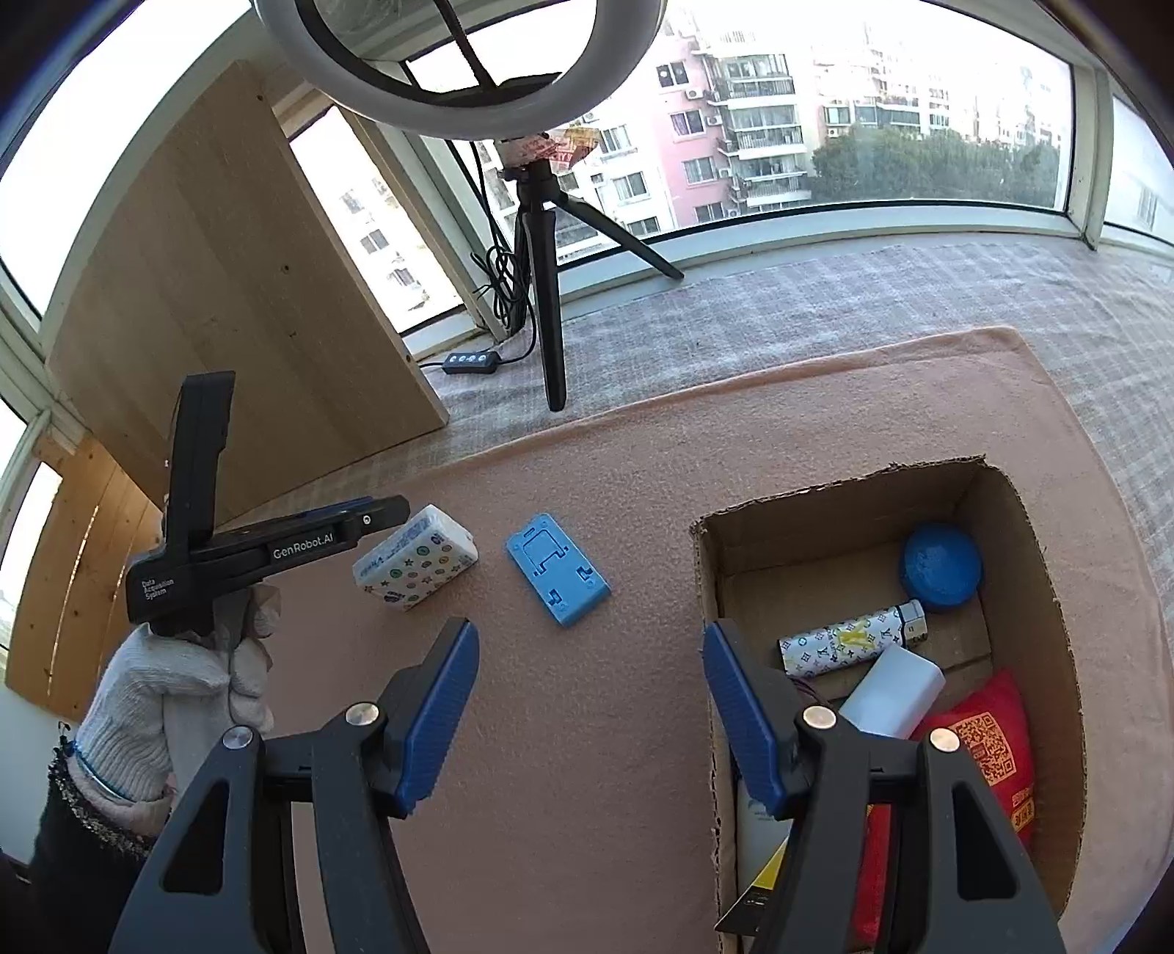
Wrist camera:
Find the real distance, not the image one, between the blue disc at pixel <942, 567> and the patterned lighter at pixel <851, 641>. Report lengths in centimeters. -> 6.6 centimeters
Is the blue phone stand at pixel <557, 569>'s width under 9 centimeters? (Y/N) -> Y
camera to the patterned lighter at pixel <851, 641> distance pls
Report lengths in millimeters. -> 188 millimeters
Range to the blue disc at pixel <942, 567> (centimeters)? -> 18.2 centimeters
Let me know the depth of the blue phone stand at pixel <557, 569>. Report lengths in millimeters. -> 279 millimeters
